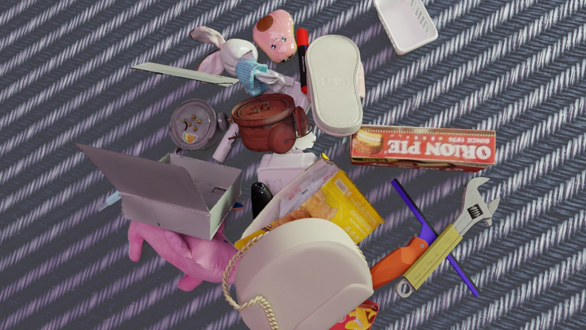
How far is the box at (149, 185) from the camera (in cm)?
67.1
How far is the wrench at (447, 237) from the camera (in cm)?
73.9
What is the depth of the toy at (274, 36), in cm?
84.9
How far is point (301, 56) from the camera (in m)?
0.825
